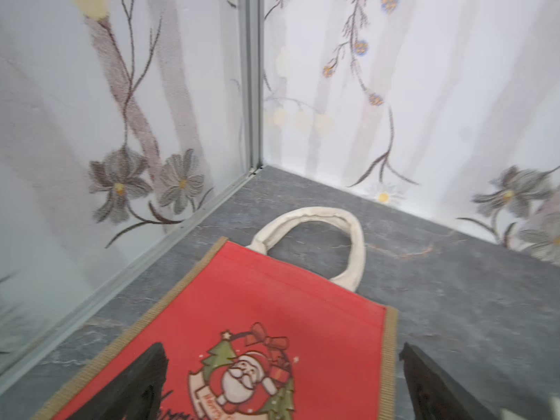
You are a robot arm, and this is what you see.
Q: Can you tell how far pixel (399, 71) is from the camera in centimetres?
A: around 36.8 cm
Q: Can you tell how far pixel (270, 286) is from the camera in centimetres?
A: around 28.7 cm
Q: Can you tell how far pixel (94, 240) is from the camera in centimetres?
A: around 33.6 cm
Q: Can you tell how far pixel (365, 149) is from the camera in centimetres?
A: around 45.6 cm
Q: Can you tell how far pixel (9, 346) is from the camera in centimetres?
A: around 24.5 cm
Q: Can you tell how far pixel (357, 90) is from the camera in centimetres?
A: around 40.8 cm
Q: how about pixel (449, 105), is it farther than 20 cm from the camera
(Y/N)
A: Y
